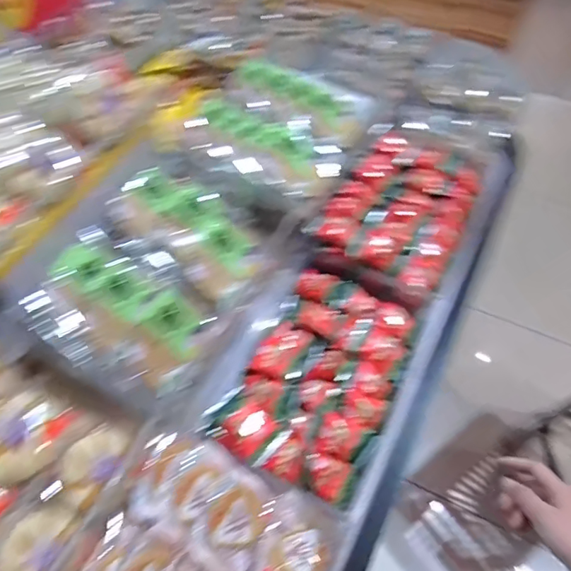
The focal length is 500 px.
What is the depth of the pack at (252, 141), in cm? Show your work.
Opposite edges: (186, 121), (339, 169)
Physical size ≈ 22.4 cm
Size in the image = √((339 − 186)² + (169 − 121)²) = 160 px
Distance from the camera = focal length × physical size ÷ size in the image = 500 × 22.4 ÷ 160 = 70.0 cm
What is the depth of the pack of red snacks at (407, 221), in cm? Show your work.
Opposite edges: (446, 149), (389, 279)
Physical size ≈ 21.5 cm
Size in the image = √((446 − 389)² + (279 − 149)²) = 142 px
Distance from the camera = focal length × physical size ÷ size in the image = 500 × 21.5 ÷ 142 = 75.7 cm
